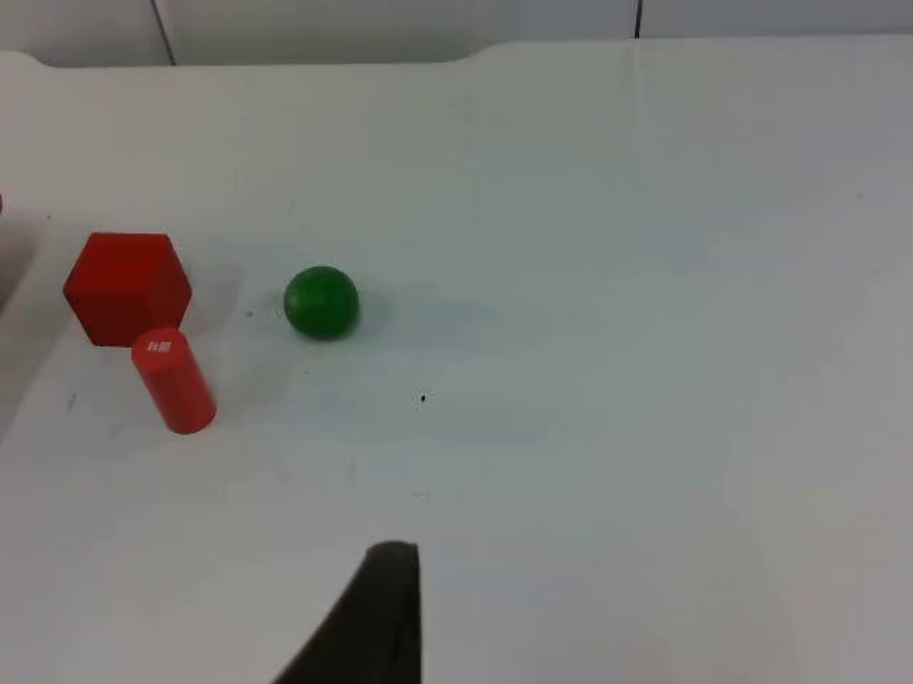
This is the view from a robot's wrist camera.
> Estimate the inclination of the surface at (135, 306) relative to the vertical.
2 deg.
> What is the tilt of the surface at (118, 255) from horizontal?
1 deg.
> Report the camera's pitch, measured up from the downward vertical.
42 deg.
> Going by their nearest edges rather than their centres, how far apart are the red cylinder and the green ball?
6 centimetres.
